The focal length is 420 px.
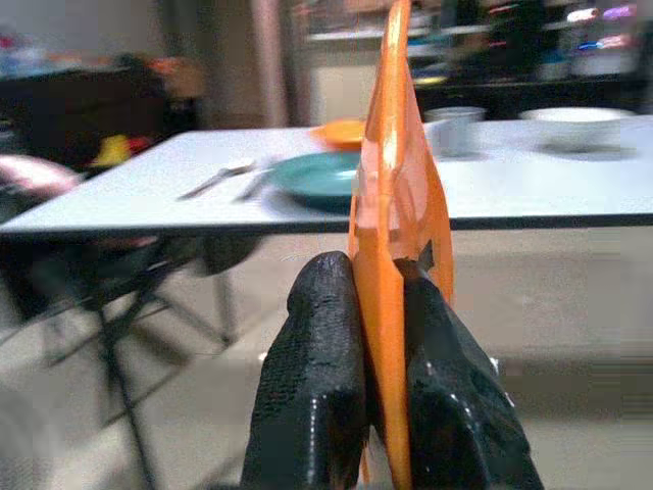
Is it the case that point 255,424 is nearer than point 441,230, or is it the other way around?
point 255,424

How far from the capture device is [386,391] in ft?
0.201

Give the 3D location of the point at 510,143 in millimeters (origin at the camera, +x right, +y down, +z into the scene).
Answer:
(370, -210, 850)

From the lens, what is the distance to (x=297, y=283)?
0.269ft

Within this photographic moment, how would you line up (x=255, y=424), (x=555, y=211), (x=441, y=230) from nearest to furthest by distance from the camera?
1. (x=255, y=424)
2. (x=441, y=230)
3. (x=555, y=211)

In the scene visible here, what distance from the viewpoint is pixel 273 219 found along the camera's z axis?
0.519 meters

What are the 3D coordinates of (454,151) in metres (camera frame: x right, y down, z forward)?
(0.227, -0.172, 0.759)

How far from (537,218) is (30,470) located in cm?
114.0

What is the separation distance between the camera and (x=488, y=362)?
0.062 meters

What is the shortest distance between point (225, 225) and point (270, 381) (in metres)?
0.473

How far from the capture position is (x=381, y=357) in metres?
0.063

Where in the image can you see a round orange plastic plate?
(397, 194)

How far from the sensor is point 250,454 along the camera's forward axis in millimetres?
55

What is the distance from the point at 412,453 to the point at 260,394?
0.92 inches

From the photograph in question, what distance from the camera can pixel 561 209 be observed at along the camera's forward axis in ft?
1.671

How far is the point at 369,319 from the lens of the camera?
6.8 centimetres

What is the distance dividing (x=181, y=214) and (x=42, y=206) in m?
0.231
